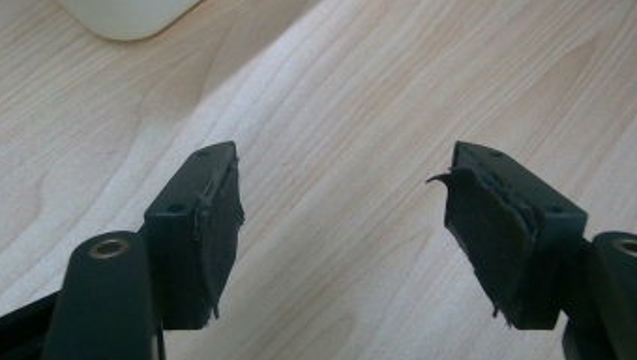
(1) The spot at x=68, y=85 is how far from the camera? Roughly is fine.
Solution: The camera is 18 cm from the spot at x=68, y=85.
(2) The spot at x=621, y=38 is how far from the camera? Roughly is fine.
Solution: The camera is 22 cm from the spot at x=621, y=38.
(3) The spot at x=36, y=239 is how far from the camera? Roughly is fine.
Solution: The camera is 16 cm from the spot at x=36, y=239.
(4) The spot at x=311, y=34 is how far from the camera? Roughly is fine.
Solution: The camera is 20 cm from the spot at x=311, y=34.
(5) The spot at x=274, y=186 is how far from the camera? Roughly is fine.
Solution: The camera is 17 cm from the spot at x=274, y=186.
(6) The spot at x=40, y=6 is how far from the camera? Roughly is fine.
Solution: The camera is 19 cm from the spot at x=40, y=6.
